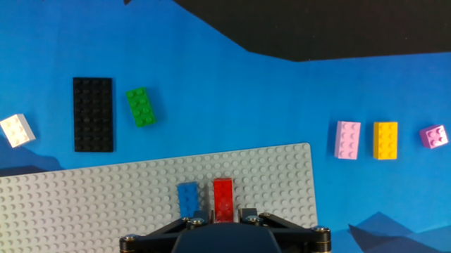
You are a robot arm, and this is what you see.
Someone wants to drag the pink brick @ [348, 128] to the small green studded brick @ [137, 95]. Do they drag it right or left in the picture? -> Left
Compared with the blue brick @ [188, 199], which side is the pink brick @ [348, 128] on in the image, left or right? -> Right
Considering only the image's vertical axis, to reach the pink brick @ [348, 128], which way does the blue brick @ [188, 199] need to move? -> Up
